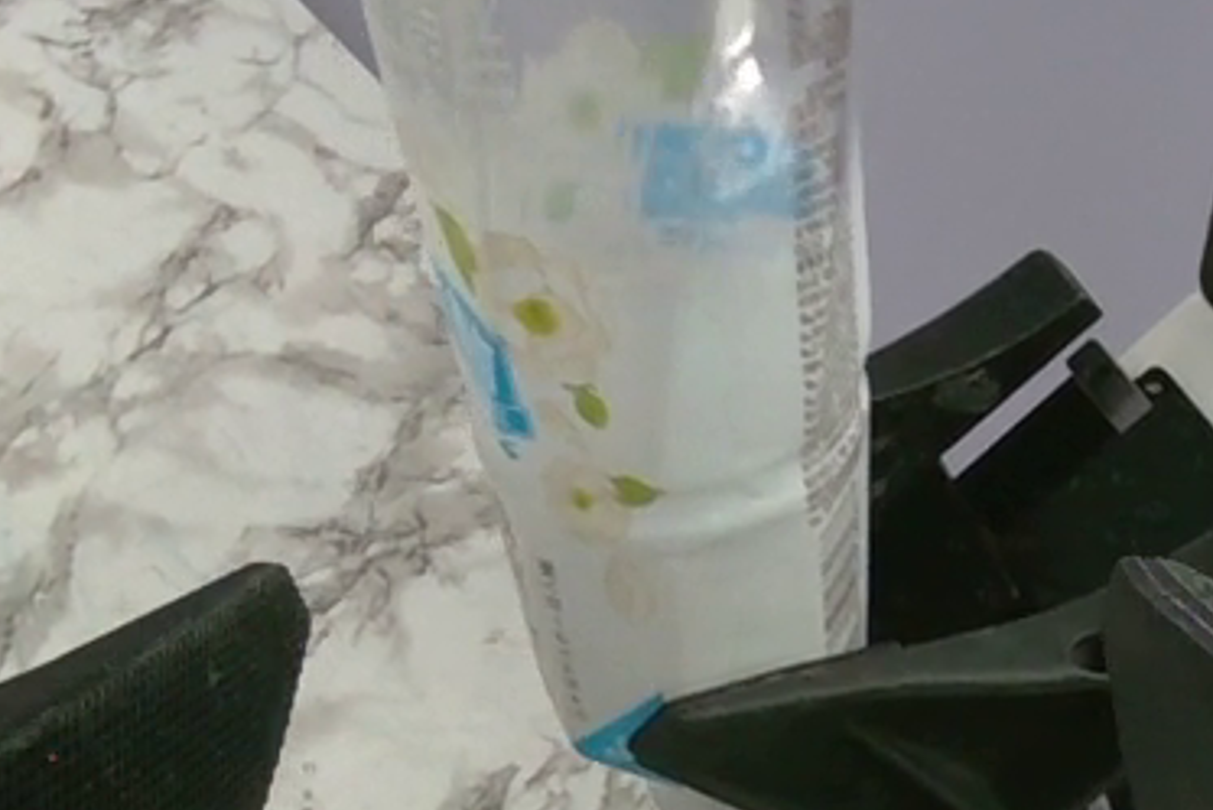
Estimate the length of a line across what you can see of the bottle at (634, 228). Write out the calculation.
Physical size ≈ 6.1 cm
Endpoints: (432, 231), (861, 226)
Size in pixels = sqrt((861 - 432)^2 + (231 - 226)^2) = 429 px
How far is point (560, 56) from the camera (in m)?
0.171
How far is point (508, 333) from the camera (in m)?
0.198
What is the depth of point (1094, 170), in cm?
78.5
